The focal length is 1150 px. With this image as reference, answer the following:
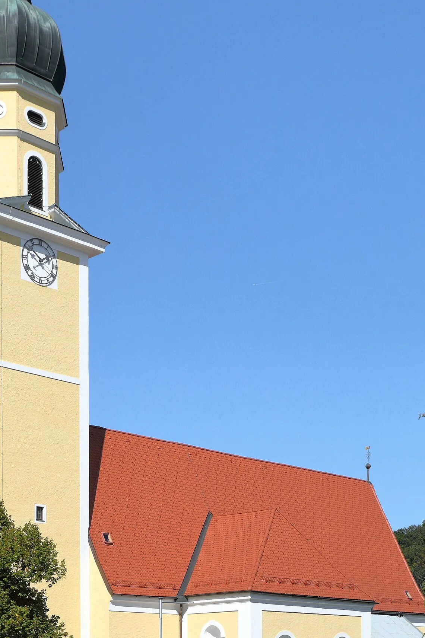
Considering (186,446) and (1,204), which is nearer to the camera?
(1,204)

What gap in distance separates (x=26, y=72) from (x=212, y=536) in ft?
55.7

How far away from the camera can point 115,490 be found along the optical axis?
1537 inches

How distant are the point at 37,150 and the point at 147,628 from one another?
52.6 ft

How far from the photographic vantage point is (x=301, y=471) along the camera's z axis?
48165 millimetres

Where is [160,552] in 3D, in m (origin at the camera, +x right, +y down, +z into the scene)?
(-1.73, 7.83, 38.21)

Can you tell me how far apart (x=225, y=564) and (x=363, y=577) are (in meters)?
10.9

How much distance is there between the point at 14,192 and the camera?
1460 inches

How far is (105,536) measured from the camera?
37.3 meters

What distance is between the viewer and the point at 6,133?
37.2 m

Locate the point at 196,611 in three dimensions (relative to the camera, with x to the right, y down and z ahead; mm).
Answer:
(-532, 9482, 37070)

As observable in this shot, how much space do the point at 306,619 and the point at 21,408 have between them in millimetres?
11313

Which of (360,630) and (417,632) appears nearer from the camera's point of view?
(360,630)

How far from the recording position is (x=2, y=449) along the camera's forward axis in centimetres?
3441

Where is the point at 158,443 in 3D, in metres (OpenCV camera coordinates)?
(-1.99, 4.56, 42.02)

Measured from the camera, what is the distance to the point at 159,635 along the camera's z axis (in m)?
35.4

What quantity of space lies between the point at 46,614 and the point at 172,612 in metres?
8.27

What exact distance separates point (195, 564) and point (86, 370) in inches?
296

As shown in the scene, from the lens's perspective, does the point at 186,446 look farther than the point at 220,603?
Yes

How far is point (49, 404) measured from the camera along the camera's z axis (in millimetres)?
36400

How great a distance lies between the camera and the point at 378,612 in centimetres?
4584
